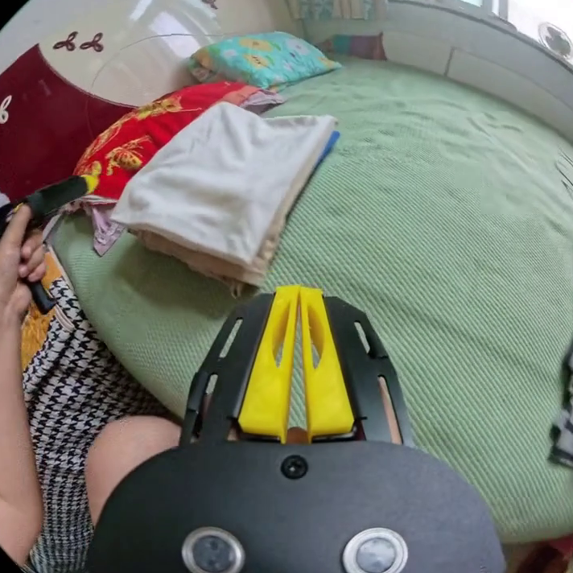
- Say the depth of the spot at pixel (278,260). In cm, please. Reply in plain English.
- The estimated depth of the spot at pixel (278,260) from the camera is 26.4 centimeters.
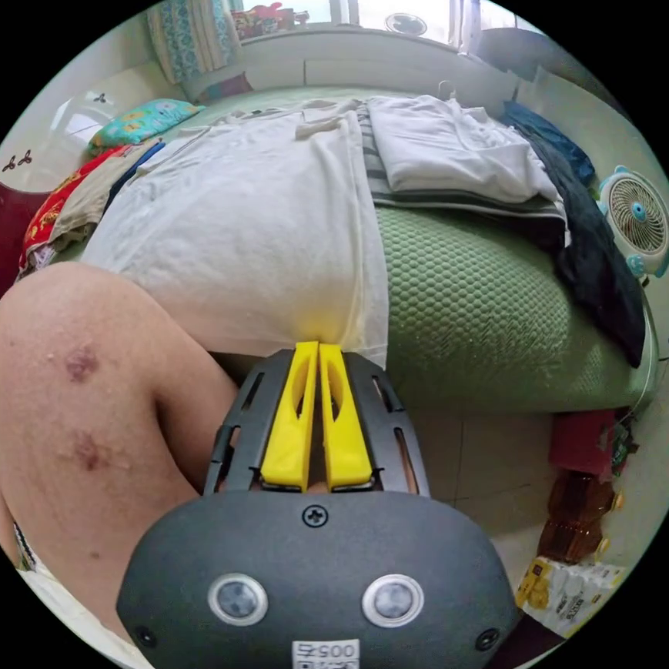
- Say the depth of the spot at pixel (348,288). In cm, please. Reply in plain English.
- The estimated depth of the spot at pixel (348,288) from the camera is 15.2 centimeters.
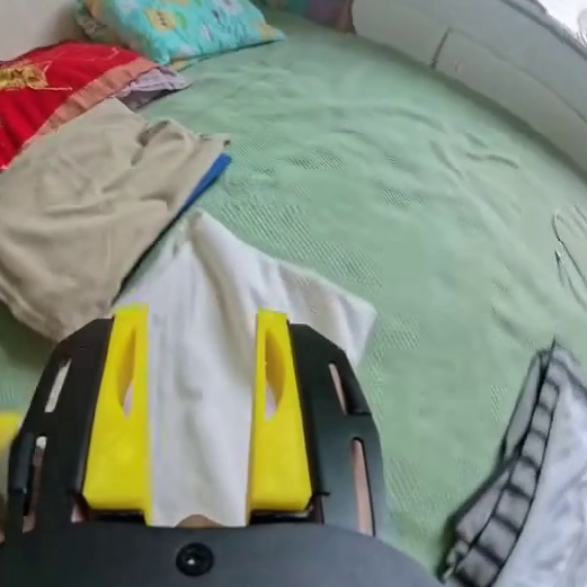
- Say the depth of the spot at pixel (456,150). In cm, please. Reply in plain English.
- The estimated depth of the spot at pixel (456,150) from the camera is 63.8 centimeters.
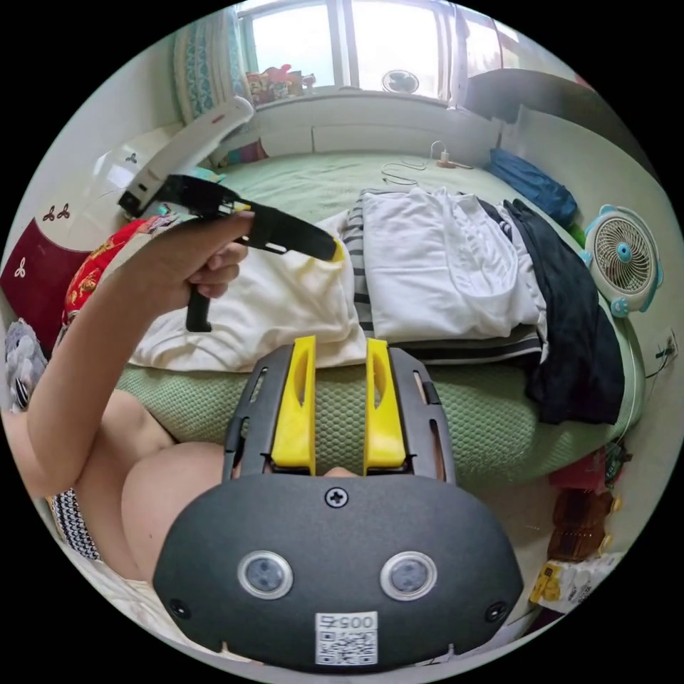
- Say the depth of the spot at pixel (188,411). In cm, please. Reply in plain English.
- The estimated depth of the spot at pixel (188,411) from the camera is 20.0 centimeters.
